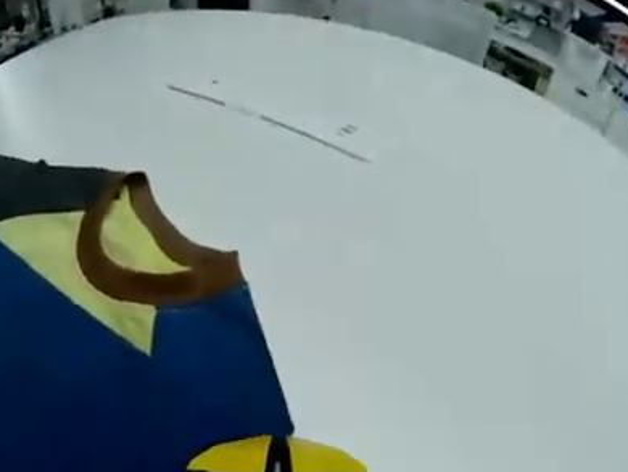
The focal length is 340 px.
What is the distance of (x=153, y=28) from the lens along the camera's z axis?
0.773 metres

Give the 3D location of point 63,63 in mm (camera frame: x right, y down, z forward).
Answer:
(-575, -449, 587)

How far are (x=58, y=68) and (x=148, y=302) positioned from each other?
0.765 m

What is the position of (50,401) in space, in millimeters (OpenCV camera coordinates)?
(-119, 73, 108)

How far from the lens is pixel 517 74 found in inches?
111.71

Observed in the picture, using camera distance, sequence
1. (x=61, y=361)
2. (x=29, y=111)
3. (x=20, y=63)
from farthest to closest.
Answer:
(x=20, y=63) → (x=29, y=111) → (x=61, y=361)

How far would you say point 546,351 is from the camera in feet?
0.541

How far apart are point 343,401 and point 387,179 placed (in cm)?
17.5

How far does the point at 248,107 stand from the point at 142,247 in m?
0.213

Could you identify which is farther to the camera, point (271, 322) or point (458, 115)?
point (458, 115)

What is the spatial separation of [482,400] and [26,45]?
5.815 meters

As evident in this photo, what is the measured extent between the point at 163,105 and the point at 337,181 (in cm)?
23.4

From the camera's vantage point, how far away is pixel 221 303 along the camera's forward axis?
16.3 cm

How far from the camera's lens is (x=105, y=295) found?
0.517 ft

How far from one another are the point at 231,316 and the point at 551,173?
37.4 centimetres

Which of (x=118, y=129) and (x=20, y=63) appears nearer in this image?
(x=118, y=129)

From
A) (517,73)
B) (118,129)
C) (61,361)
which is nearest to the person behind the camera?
(61,361)

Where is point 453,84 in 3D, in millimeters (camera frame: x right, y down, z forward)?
(226, -244, 478)

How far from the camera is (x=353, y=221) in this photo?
0.223 meters

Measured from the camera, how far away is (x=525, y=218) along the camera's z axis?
252mm

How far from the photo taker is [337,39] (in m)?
0.615

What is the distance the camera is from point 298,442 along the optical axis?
93 millimetres

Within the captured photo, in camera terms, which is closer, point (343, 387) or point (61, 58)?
point (343, 387)
